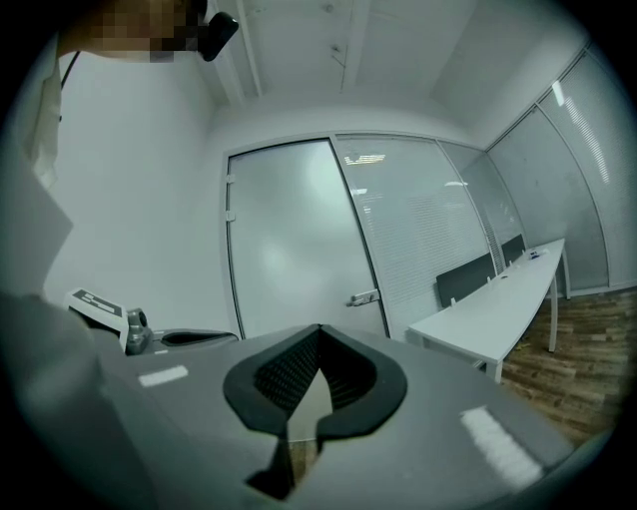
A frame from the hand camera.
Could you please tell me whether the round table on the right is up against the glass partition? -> The table on the right is actually long and rectangular rather than round, and it stands alongside the glass partition.
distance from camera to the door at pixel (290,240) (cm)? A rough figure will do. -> about 91 cm
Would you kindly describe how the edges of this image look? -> The image has a strong fisheye distortion, with the corners fading into black.
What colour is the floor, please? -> Brown, in mixed shades
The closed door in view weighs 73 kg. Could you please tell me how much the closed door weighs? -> The closed door weighs 73 kg.
